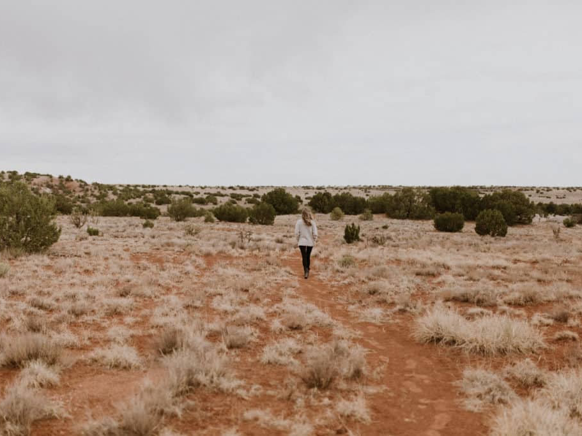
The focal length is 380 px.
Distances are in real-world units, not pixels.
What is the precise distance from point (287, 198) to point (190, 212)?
11.1m

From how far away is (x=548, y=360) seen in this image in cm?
605

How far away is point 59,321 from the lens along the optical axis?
7205 mm

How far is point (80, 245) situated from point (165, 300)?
30.2 ft

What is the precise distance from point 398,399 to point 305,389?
1206 millimetres

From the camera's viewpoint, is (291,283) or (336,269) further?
(336,269)

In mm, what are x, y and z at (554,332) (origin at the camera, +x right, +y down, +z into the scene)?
(5052, 2198, 7416)

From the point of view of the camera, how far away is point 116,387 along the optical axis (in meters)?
4.85

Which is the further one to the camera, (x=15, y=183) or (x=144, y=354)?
(x=15, y=183)

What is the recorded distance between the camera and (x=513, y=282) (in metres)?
11.9

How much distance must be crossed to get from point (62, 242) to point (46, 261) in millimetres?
5235

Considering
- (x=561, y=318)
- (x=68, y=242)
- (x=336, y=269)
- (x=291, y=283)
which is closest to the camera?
(x=561, y=318)

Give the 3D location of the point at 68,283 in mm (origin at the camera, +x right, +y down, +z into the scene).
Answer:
(-5785, 1709, 9873)

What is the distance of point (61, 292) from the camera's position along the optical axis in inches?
352

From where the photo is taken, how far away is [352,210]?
135ft

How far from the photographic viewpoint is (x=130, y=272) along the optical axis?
1190 centimetres

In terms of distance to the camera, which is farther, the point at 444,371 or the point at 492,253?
the point at 492,253

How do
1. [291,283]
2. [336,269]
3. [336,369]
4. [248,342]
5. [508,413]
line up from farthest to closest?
[336,269] → [291,283] → [248,342] → [336,369] → [508,413]

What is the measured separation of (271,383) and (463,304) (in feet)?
21.1

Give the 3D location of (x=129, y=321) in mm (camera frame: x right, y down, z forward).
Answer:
(-3202, 2051, 7550)

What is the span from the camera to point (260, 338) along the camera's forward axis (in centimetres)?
704

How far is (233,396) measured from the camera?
15.8ft

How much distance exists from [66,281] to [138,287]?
2.10 meters
